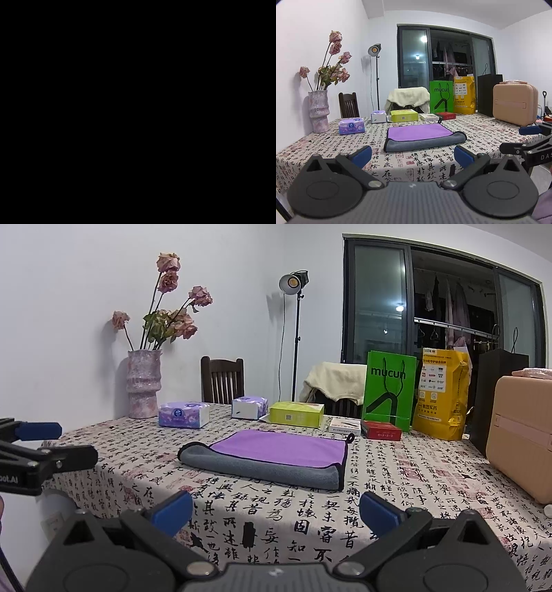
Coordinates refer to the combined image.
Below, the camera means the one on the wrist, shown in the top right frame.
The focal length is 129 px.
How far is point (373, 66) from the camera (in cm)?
203.0
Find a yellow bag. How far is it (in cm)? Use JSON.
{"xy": [465, 94], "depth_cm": 96.8}
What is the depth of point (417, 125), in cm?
70.3
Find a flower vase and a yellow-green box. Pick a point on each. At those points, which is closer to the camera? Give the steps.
Flower vase: pixel (319, 112), depth ≈ 57.2 cm
Yellow-green box: pixel (404, 115), depth ≈ 82.3 cm
Comparison: 57.2 < 82.3
Closer to the camera: flower vase
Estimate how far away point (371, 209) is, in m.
0.040
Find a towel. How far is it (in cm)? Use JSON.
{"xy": [423, 135], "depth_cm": 53.7}
